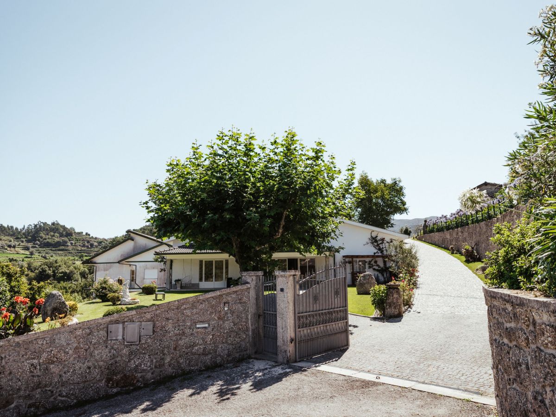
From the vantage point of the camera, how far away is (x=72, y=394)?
773 centimetres

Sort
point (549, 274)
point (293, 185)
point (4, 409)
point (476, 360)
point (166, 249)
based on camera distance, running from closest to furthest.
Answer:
1. point (549, 274)
2. point (4, 409)
3. point (476, 360)
4. point (293, 185)
5. point (166, 249)

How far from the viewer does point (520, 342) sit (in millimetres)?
3867

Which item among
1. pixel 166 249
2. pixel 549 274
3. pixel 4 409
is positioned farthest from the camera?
pixel 166 249

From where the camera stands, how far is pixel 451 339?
35.7 ft

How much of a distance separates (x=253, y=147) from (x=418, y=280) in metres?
15.1

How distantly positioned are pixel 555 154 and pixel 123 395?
29.8ft

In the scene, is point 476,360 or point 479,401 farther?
point 476,360

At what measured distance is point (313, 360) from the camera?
30.9 ft

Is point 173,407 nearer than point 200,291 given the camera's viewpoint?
Yes

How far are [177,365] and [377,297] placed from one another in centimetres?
943

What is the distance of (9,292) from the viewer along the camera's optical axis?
612 inches

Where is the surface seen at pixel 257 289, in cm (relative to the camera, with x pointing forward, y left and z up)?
(1036, 55, -222)

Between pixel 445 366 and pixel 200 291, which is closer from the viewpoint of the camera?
pixel 445 366

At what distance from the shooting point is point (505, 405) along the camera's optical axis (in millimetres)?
4503

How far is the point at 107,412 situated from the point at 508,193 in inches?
324

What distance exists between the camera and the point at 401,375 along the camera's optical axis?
7812 mm

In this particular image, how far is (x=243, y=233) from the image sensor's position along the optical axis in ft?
43.3

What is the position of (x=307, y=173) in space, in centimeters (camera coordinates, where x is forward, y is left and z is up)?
(1285, -100, 117)

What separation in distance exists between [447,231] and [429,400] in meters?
37.5

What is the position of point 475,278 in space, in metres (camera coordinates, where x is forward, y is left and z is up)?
(22.88, -12.05, -4.29)

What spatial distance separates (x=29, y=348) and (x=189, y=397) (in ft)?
10.8

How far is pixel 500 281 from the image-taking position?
17.0ft
